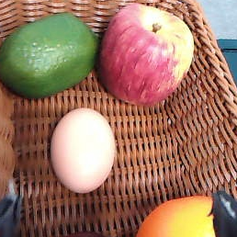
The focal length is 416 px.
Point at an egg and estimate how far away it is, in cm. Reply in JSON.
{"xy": [83, 150], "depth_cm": 27.0}
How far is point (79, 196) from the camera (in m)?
0.291
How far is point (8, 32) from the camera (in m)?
0.337
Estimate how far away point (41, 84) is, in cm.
29.4
